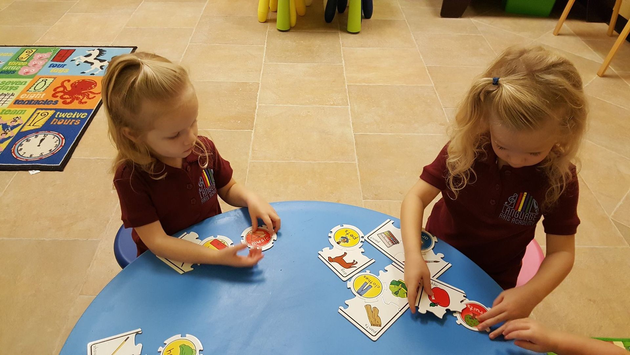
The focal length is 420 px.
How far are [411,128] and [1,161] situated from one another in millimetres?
2310

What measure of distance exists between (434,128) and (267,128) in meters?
1.03

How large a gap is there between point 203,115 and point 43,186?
0.94 meters

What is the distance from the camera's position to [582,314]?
170 centimetres

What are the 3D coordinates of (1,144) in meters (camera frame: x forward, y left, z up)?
(2.33, 1.75, 0.18)

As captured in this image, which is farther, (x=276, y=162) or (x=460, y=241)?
(x=276, y=162)

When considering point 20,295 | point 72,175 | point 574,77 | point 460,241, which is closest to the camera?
point 574,77

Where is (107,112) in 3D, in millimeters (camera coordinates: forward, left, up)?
(994, 493, 155)

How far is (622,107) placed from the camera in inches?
112

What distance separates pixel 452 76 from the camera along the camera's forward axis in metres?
3.09

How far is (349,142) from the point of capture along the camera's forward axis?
97.2 inches

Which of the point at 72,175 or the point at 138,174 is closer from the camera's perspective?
the point at 138,174

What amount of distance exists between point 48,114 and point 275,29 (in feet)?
6.19

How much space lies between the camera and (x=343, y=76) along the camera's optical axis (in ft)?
9.98

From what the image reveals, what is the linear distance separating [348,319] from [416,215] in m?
0.35

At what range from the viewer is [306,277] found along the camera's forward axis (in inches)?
38.6

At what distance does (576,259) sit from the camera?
1.89 m

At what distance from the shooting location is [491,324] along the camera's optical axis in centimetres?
89

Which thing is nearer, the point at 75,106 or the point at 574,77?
the point at 574,77

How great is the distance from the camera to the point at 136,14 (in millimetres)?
3764

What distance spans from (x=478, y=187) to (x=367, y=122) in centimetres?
155

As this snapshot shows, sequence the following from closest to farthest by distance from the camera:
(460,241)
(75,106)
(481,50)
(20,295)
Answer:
(460,241)
(20,295)
(75,106)
(481,50)

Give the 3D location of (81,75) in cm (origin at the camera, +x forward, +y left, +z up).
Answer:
(292, 163, 71)
